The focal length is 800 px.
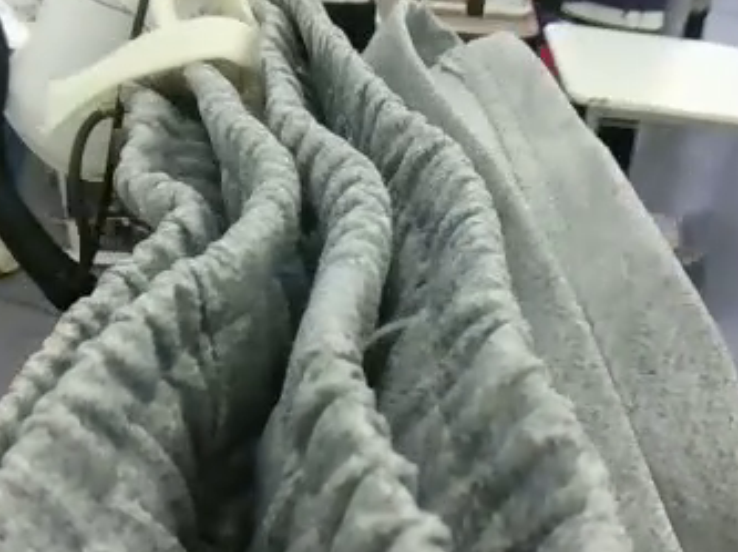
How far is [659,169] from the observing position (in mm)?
3375

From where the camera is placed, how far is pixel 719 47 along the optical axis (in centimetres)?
198.2

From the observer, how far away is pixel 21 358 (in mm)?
2217

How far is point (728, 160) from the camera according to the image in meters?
3.50

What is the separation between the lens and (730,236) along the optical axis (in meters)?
2.85

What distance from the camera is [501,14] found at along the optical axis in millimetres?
2037
